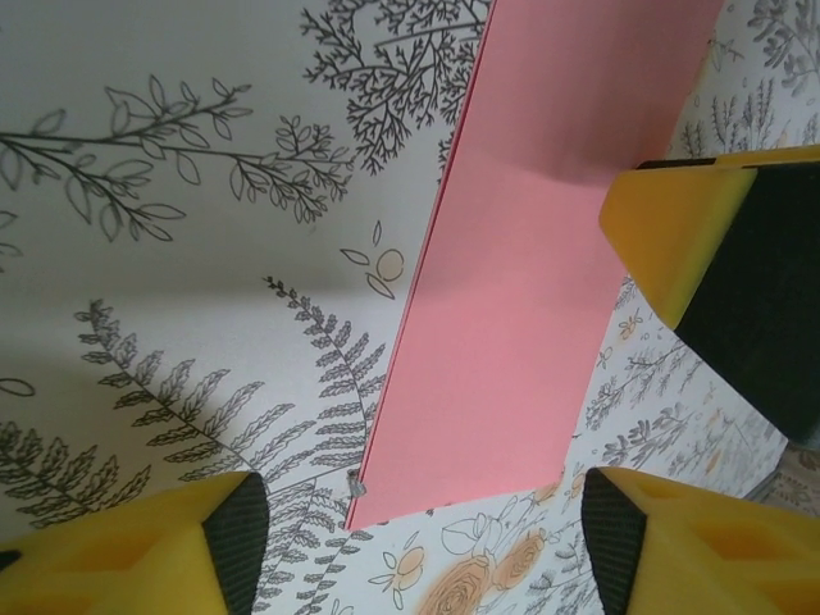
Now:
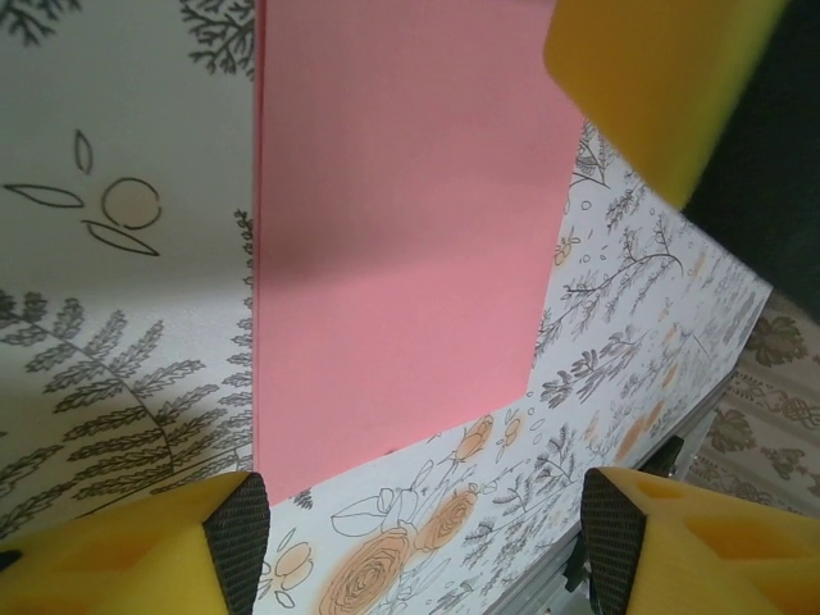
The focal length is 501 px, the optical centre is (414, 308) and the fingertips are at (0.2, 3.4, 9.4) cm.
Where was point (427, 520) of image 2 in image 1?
[504, 556]
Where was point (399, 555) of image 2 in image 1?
[479, 585]
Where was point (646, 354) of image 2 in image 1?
[692, 434]
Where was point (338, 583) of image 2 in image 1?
[434, 598]
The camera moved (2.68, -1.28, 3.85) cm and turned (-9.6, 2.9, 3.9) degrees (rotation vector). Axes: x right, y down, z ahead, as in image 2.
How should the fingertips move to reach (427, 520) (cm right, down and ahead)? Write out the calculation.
In image 1: (504, 556)
Lens distortion: small
With the camera's turn undone = (504, 556) rotated by (9.6, -2.9, -3.9) degrees = (486, 452)
Shift in y = 452 - 520 = -68 px
Pixels from centre = 452 - 308 = 144 px
Depth = (focal length × move down - pixels from centre × move ahead) / shift = (501 × (-1.28) - 144 × 3.85) / (-68) = (-641.28 - 554.4) / (-68) = -1195.68 / (-68) = 17.6 cm
Right of the camera = (x - centre x) × depth / focal length = (427 - 414) × 17.6 / 501 = 0.5 cm
Down from the camera = (y - centre y) × depth / focal length = (520 - 308) × 17.6 / 501 = 7.4 cm
From the fingertips = (right, down, depth) - fingertips = (0.5, 7.4, 17.6) - (0.2, 3.4, 9.4) = (0.3, 4.0, 8.2) cm
Is that point where the fingertips would close? no
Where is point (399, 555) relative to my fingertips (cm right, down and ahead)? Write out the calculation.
In image 1: (479, 585)
Lens distortion: small
With the camera's turn undone = (479, 585) rotated by (9.6, -2.9, -3.9) degrees = (464, 479)
Shift in y = 479 - 555 = -76 px
Pixels from centre = 479 - 308 = 171 px
Depth = (focal length × move down - pixels from centre × move ahead) / shift = (501 × (-1.28) - 171 × 3.85) / (-76) = (-641.28 - 658.35) / (-76) = -1299.63 / (-76) = 17.1 cm
Right of the camera = (x - centre x) × depth / focal length = (399 - 414) × 17.1 / 501 = -0.5 cm
Down from the camera = (y - centre y) × depth / focal length = (555 - 308) × 17.1 / 501 = 8.4 cm
From the fingertips = (right, down, depth) - fingertips = (-0.5, 8.4, 17.1) - (0.2, 3.4, 9.4) = (-0.7, 5.0, 7.7) cm
Is that point where the fingertips would close? no
